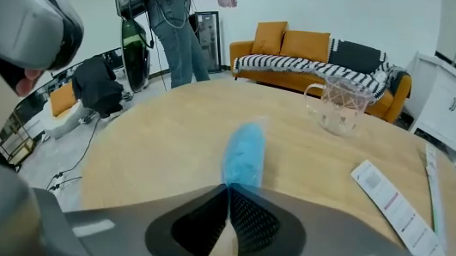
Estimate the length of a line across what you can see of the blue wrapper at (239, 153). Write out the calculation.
True span ≈ 4.1 cm
Endpoints: (224, 152), (264, 155)
Span in the image = sqrt((264 - 224)^2 + (155 - 152)^2) = 40 px
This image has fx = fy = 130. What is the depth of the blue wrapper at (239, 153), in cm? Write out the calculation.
Distance from the camera = focal length * true span / span in the image = 130 * 4.1 / 40 = 13.3 cm
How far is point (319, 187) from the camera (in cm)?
13.7
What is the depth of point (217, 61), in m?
2.277
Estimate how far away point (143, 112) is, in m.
0.314
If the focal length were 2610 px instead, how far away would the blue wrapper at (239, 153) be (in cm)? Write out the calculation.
Distance from the camera = focal length * true span / span in the image = 2610 * 4.1 / 40 = 267.5 cm
